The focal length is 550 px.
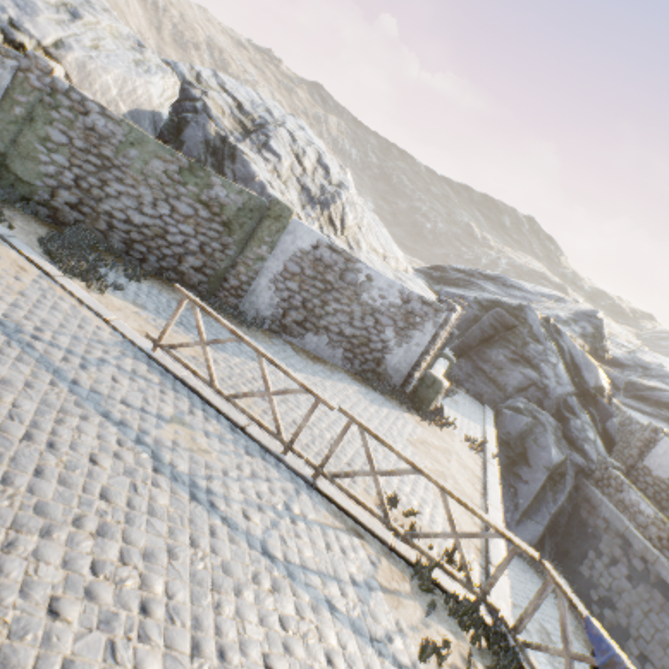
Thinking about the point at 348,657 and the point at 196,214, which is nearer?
the point at 348,657

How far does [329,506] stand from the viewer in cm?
873

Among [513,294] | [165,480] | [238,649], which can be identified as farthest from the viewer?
[513,294]

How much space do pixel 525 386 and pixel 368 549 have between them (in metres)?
16.9

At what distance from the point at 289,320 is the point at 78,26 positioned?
9.89 m

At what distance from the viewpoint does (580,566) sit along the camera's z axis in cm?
2034

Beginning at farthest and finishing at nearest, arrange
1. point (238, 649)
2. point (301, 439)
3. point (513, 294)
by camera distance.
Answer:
point (513, 294)
point (301, 439)
point (238, 649)

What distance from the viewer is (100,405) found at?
746 cm

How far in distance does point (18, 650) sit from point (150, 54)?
16947mm

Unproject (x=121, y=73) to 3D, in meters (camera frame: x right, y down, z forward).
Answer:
(-5.90, -7.25, 14.26)

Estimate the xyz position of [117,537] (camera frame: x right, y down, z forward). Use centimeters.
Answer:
(-213, 194, 571)

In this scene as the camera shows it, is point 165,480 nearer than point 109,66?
Yes

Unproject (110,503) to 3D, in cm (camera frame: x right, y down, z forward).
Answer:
(-235, 172, 605)

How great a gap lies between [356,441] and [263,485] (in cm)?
388

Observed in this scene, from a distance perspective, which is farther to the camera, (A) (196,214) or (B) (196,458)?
(A) (196,214)

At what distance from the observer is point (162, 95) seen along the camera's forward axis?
16.1m

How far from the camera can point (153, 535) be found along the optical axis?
6.03 meters

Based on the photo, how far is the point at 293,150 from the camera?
22645 mm

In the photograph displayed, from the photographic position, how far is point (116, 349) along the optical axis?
9052 millimetres

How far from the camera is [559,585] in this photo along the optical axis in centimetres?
792

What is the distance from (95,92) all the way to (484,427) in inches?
637

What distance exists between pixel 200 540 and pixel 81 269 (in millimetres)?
6605

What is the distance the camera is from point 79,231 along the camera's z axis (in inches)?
491
